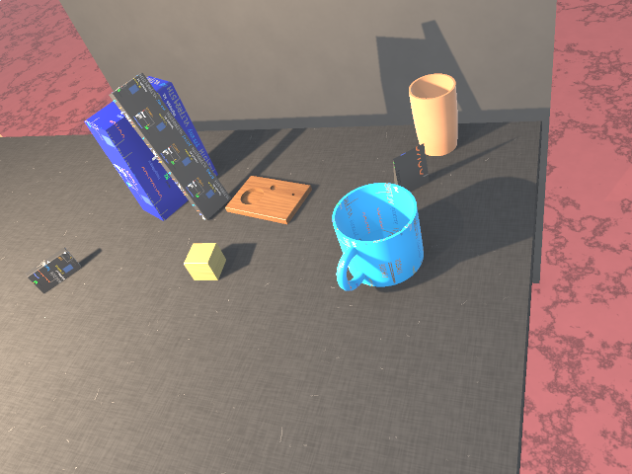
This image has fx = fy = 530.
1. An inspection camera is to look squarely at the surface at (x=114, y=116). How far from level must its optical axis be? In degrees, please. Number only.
90
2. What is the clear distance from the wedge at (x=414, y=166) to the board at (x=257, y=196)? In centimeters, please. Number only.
11.1
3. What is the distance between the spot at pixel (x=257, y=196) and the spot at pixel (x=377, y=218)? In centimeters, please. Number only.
19.1
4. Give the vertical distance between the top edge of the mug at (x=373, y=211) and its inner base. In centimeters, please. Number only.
6.7
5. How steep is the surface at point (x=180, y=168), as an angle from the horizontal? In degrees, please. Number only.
71
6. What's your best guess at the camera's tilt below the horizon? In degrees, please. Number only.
44
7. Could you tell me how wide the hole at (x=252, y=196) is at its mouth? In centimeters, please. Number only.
3.3
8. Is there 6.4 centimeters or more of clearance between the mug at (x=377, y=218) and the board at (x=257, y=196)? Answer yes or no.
Yes
